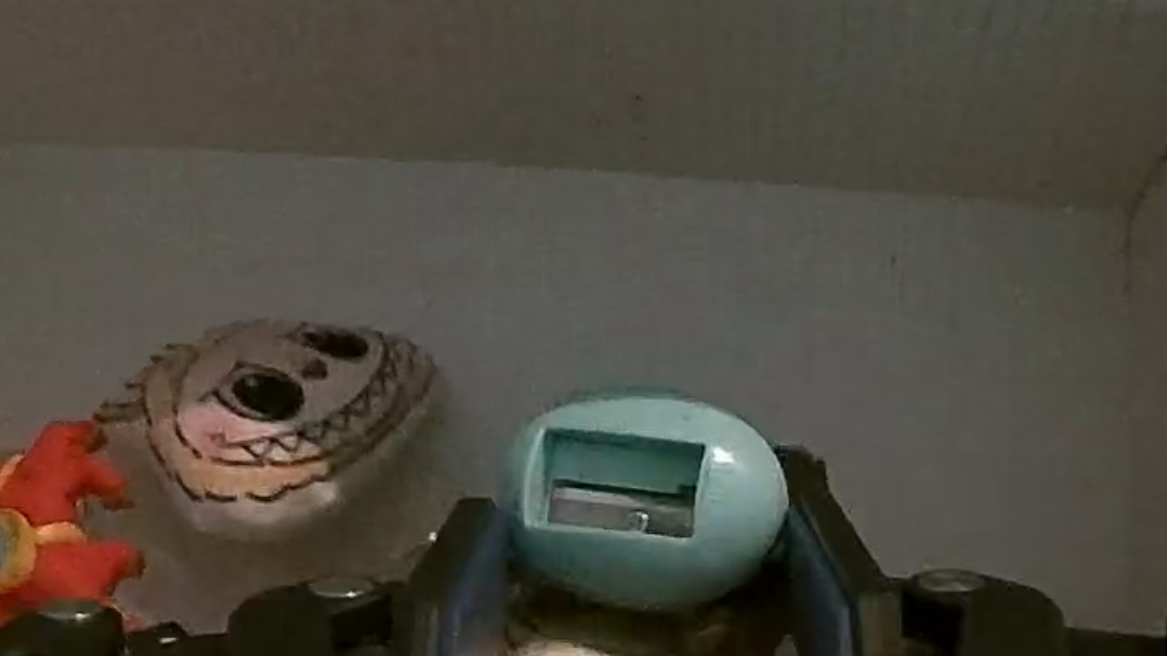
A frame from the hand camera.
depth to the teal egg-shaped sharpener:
132 millimetres.
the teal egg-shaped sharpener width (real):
30 millimetres.
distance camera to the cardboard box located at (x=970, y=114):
198 millimetres.
